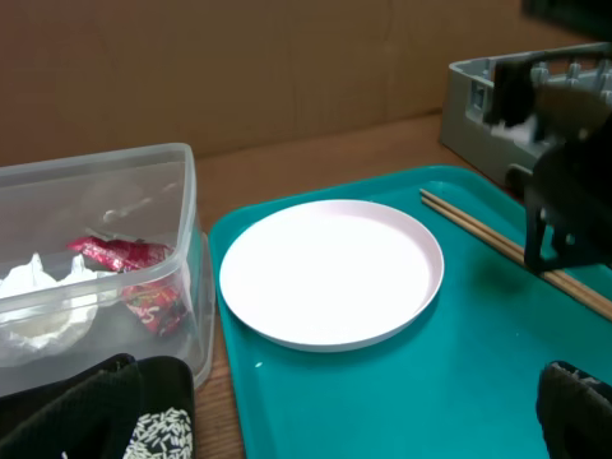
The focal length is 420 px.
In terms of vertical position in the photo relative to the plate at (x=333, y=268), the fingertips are further down.
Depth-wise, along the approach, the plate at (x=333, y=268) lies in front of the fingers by 24 cm.
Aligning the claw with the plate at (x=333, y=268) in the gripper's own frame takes 1 cm left and 12 cm down.
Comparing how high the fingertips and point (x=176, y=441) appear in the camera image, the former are higher.
